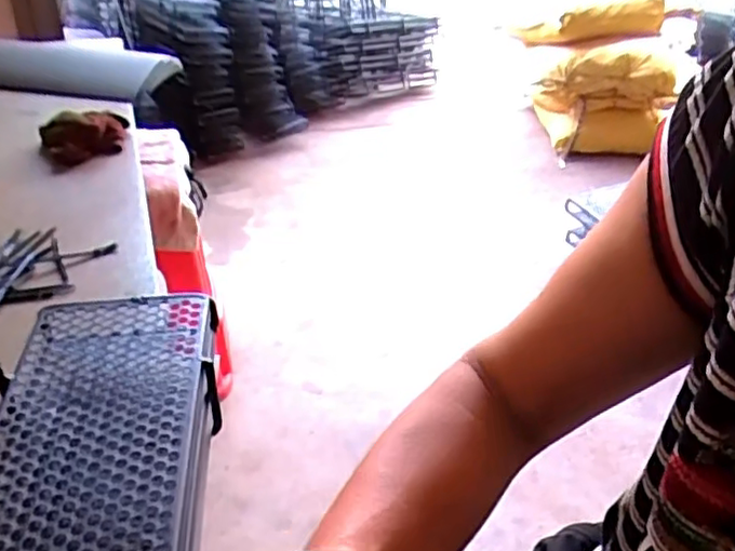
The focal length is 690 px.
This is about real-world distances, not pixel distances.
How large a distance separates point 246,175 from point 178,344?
4.721 ft

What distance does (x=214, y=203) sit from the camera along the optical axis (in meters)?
1.79

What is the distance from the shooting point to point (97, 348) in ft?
1.75

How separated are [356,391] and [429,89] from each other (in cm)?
162.3

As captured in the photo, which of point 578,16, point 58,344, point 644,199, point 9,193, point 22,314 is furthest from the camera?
point 578,16

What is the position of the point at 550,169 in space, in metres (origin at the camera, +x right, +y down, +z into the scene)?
(0.599, -0.348, 2.241)

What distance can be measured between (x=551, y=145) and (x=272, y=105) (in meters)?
1.00

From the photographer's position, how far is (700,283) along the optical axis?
279mm

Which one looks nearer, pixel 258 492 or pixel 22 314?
pixel 22 314

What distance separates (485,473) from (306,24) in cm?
176.0

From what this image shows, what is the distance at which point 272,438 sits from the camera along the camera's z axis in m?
1.28

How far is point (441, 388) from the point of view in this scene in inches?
14.59

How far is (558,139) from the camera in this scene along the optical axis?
232.7 cm

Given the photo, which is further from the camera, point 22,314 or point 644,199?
point 22,314

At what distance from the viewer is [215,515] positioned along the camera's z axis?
1100 millimetres

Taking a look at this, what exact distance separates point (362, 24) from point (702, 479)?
86.25 inches

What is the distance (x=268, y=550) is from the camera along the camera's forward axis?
1.05m

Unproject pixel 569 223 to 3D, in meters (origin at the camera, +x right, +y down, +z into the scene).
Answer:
(0.643, -0.167, 2.185)

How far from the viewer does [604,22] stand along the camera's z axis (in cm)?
237.4

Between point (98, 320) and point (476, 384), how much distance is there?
0.34 m

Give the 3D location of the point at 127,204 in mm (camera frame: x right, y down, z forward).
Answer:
(-297, -87, 846)

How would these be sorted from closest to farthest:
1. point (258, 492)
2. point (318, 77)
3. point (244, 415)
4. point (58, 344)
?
1. point (58, 344)
2. point (258, 492)
3. point (244, 415)
4. point (318, 77)

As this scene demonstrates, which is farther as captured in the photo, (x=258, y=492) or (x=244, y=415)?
(x=244, y=415)
